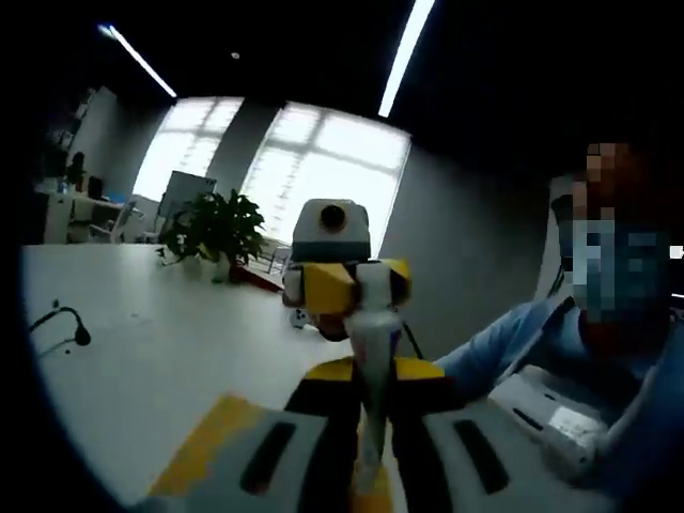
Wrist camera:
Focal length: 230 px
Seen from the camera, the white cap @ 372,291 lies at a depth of 0.3 feet.
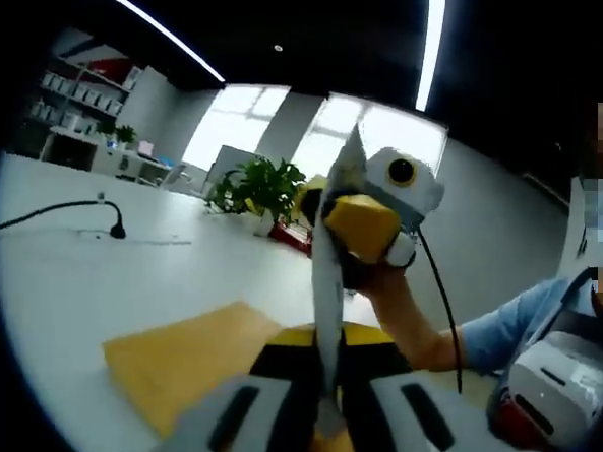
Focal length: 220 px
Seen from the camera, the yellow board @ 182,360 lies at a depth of 0.4 feet.
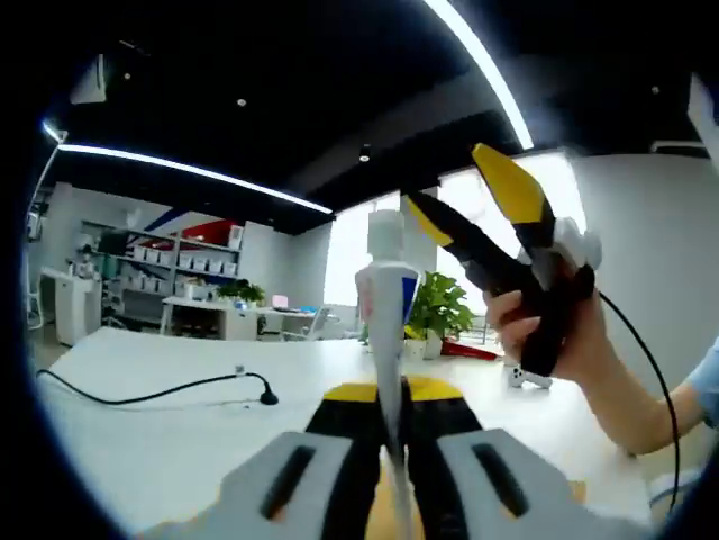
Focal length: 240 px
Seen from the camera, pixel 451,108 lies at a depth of 6.2 feet.
